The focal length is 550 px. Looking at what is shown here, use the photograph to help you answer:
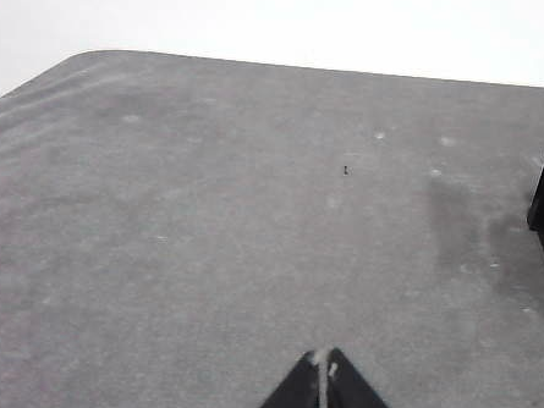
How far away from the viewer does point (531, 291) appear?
33.0 centimetres

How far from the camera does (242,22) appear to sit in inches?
28.31

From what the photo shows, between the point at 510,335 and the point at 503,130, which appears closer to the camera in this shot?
the point at 510,335

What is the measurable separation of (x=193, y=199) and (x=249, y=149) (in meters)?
0.099

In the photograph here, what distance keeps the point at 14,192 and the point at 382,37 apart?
46.4 centimetres

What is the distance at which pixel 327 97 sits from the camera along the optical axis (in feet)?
2.068

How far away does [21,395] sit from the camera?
264 millimetres

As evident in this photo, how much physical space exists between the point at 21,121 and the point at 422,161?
1.212 ft

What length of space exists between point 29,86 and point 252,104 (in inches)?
9.38

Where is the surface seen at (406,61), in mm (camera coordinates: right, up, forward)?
(170, 180, 703)

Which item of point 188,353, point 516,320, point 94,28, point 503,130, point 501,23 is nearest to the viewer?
point 188,353

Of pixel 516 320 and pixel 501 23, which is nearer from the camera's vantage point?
pixel 516 320

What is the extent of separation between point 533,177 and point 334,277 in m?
0.235

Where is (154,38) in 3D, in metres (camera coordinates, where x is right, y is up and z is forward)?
(-0.149, 0.212, 0.748)

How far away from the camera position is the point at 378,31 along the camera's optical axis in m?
0.692

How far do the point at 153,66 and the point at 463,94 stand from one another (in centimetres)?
37.6

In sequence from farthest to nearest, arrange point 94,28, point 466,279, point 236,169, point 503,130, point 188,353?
point 94,28 → point 503,130 → point 236,169 → point 466,279 → point 188,353

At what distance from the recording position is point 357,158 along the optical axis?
1.616ft

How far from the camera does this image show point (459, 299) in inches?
12.70

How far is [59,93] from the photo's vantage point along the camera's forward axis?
0.613 meters

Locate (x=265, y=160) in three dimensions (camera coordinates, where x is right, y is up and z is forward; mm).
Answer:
(-5, 37, 484)

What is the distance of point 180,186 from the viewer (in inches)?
17.36
